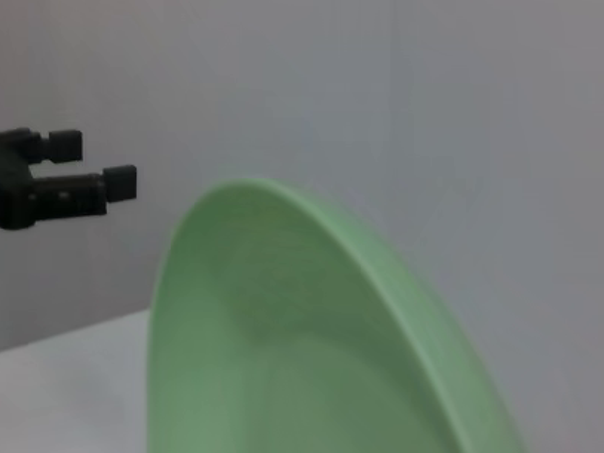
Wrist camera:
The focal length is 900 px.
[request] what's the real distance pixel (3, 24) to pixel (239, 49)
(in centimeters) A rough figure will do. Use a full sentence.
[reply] The 3D distance between pixel (3, 24) and pixel (239, 49) comes to 51 cm.
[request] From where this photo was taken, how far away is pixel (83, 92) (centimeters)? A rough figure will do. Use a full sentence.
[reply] The depth of pixel (83, 92) is 98 cm.
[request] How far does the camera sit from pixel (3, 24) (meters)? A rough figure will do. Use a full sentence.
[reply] Pixel (3, 24) lies at roughly 1.12 m from the camera.
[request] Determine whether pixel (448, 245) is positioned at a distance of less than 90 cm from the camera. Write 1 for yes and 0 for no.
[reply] 1
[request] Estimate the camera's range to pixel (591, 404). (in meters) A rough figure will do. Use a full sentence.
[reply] From the viewpoint of this photo, pixel (591, 404) is 0.54 m away.
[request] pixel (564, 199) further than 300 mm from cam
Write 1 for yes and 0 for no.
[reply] 1
